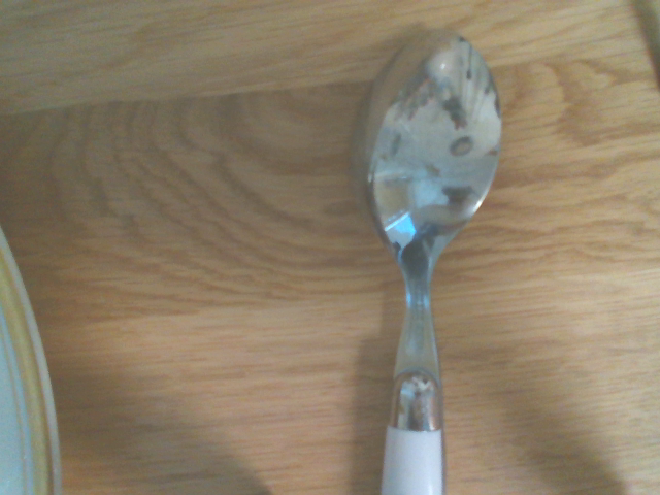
The spot at pixel 410,436 has a depth from the camera of 13.7cm.
The range from the camera to the spot at pixel 161,328 is 15.0cm.
In camera coordinates, the spot at pixel 640,431 has a depth of 15.2cm.
